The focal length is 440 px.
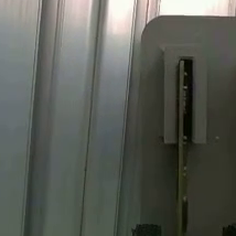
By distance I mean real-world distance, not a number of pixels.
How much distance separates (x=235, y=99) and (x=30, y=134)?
0.087 m

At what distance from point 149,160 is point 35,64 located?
63 millimetres

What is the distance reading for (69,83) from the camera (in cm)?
18.7

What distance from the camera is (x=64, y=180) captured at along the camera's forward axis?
0.620ft

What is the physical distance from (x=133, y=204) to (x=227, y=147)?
4.8 cm

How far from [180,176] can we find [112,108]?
43 millimetres

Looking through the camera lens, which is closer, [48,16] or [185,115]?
[185,115]

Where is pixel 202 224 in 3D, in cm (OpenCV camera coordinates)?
(3.4, 4.3, 17.4)

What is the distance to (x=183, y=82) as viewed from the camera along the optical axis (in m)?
0.154

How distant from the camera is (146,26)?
6.91 inches

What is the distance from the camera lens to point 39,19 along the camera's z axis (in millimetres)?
186

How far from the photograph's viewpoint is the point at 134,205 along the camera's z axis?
187mm

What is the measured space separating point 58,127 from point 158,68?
0.050 metres

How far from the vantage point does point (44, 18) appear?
0.612ft

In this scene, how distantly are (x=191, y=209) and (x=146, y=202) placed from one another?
0.73 inches

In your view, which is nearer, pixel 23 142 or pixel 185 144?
pixel 185 144

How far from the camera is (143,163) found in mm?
177

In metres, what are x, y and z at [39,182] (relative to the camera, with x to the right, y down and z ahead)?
(-0.033, 0.027, 0.190)

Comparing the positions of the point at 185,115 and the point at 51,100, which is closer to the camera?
the point at 185,115

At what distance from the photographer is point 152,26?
175 millimetres

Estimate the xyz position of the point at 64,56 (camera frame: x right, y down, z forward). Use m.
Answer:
(-0.022, -0.026, 0.186)
